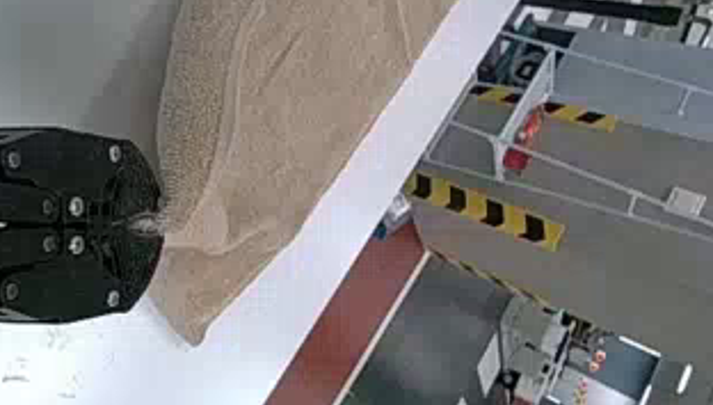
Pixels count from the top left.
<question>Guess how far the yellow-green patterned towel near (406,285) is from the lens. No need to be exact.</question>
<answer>Yellow-green patterned towel not visible</answer>
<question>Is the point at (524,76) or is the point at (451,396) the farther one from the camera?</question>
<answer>The point at (451,396)</answer>
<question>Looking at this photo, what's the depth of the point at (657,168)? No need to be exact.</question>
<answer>Roughly 2.2 m</answer>
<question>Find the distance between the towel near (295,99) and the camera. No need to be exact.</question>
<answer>Roughly 0.4 m</answer>
